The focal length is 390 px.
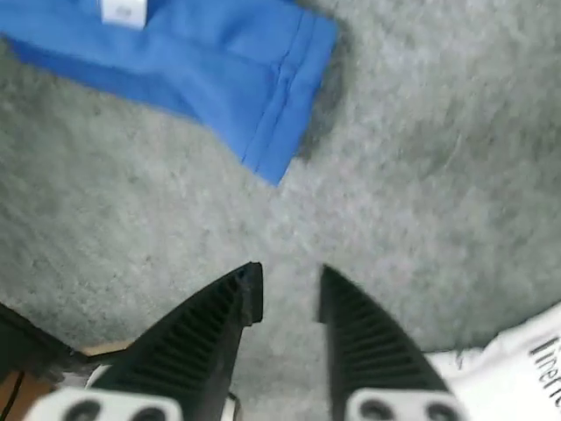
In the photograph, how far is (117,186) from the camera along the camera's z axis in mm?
209

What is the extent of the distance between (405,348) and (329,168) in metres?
0.122

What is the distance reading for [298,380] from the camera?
269 millimetres

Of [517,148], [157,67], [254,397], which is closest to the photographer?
[157,67]

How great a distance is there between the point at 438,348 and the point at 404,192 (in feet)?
0.376

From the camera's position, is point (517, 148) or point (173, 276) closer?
point (517, 148)

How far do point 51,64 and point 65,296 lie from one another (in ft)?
0.453

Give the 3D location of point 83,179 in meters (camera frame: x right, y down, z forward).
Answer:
(-0.107, -0.017, 0.208)

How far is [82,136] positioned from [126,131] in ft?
0.074

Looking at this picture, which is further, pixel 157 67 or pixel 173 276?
pixel 173 276

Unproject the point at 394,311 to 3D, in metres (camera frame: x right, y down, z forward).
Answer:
(0.065, 0.062, 0.242)

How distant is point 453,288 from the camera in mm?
233

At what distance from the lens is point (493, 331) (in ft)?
0.806

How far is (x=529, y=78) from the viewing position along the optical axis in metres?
0.180

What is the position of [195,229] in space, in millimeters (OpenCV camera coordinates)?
(-52, 10, 219)

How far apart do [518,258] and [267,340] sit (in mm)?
156

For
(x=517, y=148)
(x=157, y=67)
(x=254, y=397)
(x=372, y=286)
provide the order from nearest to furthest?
(x=157, y=67) → (x=517, y=148) → (x=372, y=286) → (x=254, y=397)

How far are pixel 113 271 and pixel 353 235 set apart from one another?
142 mm

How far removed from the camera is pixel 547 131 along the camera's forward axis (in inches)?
7.48

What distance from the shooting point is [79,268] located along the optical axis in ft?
0.765

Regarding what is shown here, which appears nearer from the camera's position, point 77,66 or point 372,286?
point 77,66

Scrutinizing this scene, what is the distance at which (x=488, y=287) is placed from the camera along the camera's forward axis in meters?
0.231

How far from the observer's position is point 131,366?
84 mm
